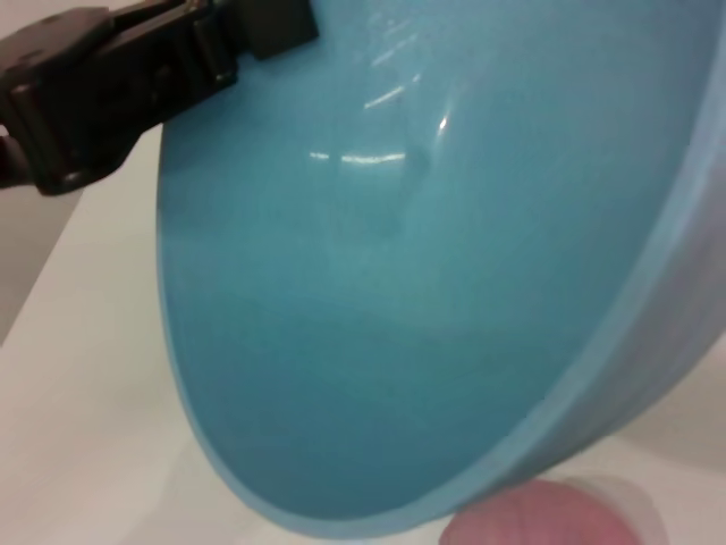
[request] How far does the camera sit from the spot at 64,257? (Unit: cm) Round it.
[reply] ~66 cm.
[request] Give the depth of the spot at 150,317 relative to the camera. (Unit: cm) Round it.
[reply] ~53 cm.
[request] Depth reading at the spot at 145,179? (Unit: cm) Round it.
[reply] ~61 cm.
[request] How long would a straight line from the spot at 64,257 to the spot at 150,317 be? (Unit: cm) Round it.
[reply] ~18 cm.
